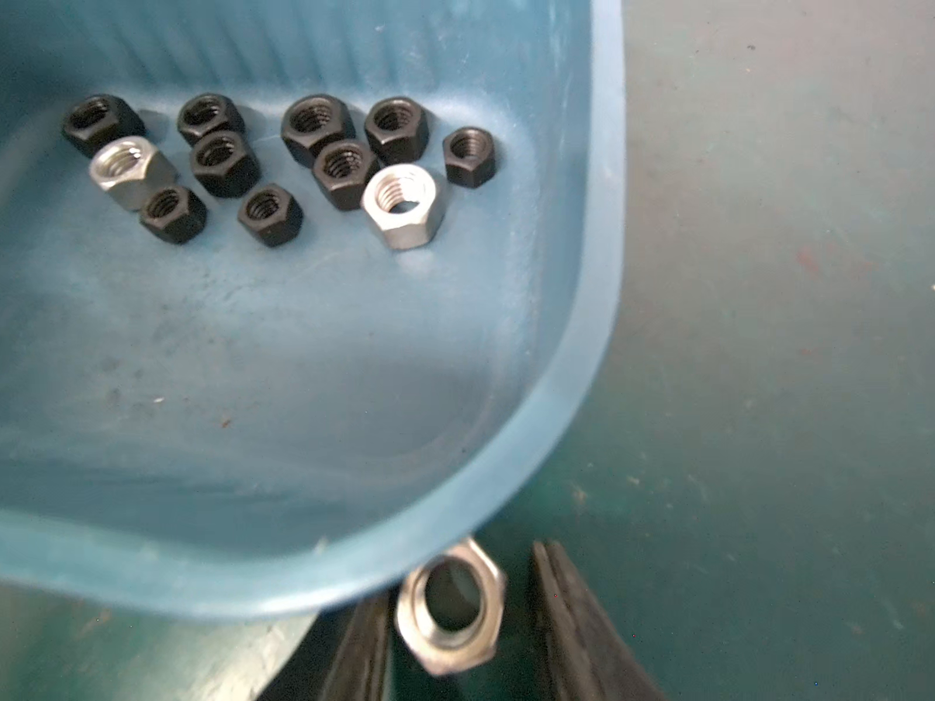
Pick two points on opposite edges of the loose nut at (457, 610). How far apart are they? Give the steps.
Actual span ≈ 2.5 cm
Endpoints: (405, 645), (505, 580)
Span in pixels = √((505 − 405)² + (645 − 580)²) = 119 px
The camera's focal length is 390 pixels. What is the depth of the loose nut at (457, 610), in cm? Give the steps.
Depth = focal length × actual span ÷ span in pixels = 390 × 2.5 ÷ 119 = 8.2 cm
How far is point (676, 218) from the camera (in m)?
0.140
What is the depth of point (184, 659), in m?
0.101
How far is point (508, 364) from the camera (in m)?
0.122
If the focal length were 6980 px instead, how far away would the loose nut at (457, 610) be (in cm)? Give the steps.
Depth = focal length × actual span ÷ span in pixels = 6980 × 2.5 ÷ 119 = 146.6 cm
